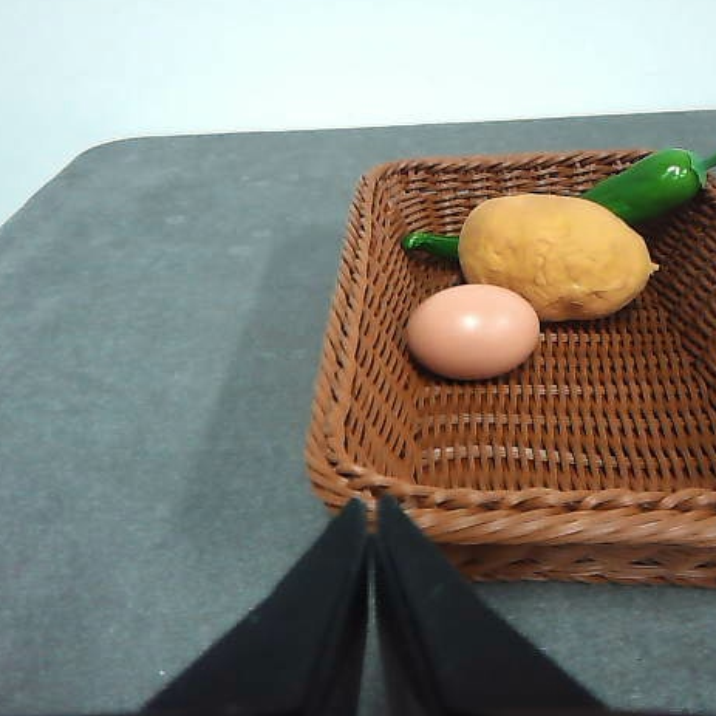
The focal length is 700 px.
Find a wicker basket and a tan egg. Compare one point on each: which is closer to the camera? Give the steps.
Wicker basket: at (375, 439), depth: about 25.4 cm
Tan egg: at (470, 331), depth: about 30.3 cm
Compare the depths: 25.4 < 30.3
Answer: wicker basket
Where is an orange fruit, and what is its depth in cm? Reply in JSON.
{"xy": [555, 255], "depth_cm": 32.6}
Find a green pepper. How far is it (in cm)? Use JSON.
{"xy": [645, 186], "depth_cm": 37.0}
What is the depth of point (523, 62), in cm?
67.3
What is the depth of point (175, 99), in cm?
69.2
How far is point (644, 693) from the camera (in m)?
0.213
